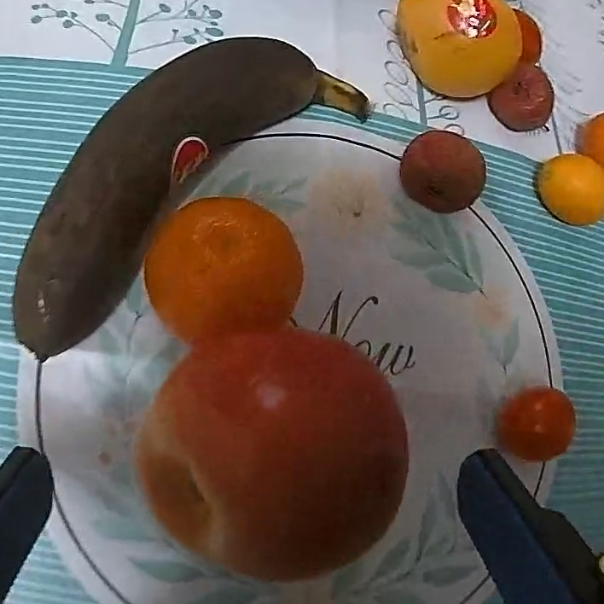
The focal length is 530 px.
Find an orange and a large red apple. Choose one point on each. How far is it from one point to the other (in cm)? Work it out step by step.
Orange: pixel (223, 264), depth ≈ 14.0 cm
Large red apple: pixel (272, 458), depth ≈ 10.5 cm
Gap in the image plane ≈ 4.4 cm
Depth gap = 14.0 - 10.5 = 3.5 cm
Straight-line distance = sqrt(gap in the image plane^2 + depth gap^2) = sqrt(4.4^2 + 3.5^2) = 5.6 cm
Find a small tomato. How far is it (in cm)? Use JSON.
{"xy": [535, 421], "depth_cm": 16.3}
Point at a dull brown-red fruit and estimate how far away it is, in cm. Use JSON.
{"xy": [443, 170], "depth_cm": 17.3}
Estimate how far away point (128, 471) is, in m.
0.156
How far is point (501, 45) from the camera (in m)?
0.171
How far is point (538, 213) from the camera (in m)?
0.207
